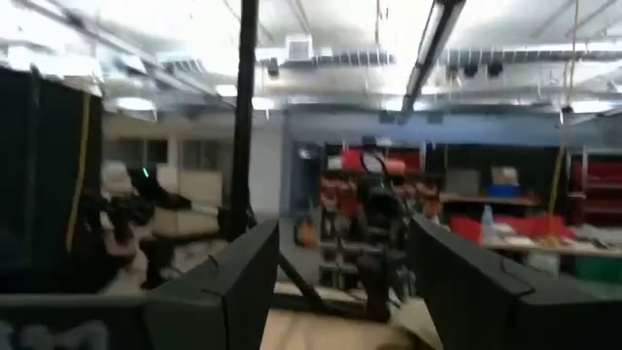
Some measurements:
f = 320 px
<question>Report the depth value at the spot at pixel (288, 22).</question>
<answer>Around 343 centimetres.</answer>
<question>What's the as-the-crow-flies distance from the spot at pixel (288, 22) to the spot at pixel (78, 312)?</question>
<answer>About 381 centimetres.</answer>
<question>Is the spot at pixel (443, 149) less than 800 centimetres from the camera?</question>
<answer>Yep.</answer>
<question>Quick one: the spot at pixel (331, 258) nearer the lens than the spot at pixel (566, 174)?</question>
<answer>Yep.</answer>
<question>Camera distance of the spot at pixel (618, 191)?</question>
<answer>Its depth is about 342 centimetres.</answer>
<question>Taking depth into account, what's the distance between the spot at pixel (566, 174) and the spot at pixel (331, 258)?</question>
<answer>Estimated: 321 centimetres.</answer>
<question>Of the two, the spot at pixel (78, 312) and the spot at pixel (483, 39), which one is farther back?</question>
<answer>Farther: the spot at pixel (483, 39)</answer>
